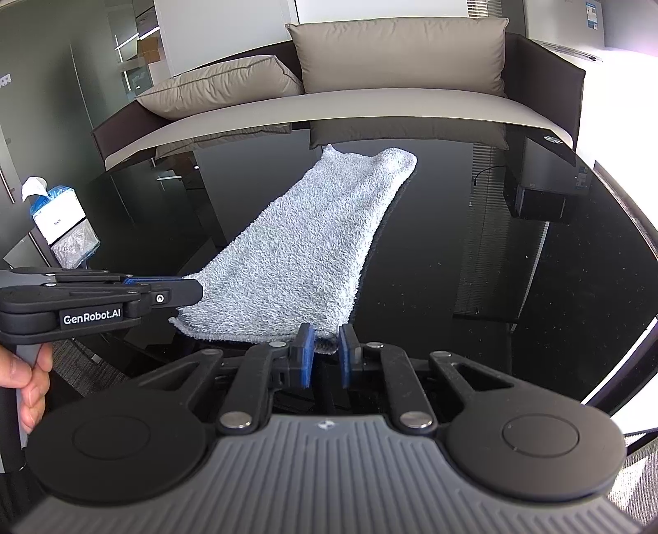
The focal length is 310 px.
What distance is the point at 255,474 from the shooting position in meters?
0.042

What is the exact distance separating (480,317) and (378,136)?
39.7 cm

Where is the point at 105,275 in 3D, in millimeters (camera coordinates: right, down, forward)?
(-162, 11, 181)

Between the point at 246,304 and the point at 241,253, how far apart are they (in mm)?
77

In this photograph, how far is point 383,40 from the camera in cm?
103.3

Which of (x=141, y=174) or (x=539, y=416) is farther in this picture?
(x=141, y=174)

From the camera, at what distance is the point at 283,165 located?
0.438 metres

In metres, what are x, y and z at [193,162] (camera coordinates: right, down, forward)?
(-0.275, -0.204, 0.570)

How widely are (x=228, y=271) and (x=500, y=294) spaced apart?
0.654 ft

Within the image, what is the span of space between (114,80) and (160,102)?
201.7 centimetres

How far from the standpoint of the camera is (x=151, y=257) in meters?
0.305

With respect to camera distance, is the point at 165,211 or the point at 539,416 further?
the point at 165,211

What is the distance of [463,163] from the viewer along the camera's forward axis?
1.187 ft

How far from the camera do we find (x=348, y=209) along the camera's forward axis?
11.21 inches

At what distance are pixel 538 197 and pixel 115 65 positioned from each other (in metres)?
3.977

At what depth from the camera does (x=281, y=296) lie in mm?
187

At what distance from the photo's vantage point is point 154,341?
0.206 m

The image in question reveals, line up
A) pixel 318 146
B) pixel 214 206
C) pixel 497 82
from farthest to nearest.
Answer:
1. pixel 497 82
2. pixel 318 146
3. pixel 214 206

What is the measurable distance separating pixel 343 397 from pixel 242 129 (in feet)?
2.467

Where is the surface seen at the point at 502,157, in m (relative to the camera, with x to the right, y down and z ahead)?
(0.249, -0.146, 0.366)

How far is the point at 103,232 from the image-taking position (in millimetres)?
403

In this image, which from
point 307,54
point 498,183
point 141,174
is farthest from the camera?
point 307,54

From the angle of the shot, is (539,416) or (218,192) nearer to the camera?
(539,416)
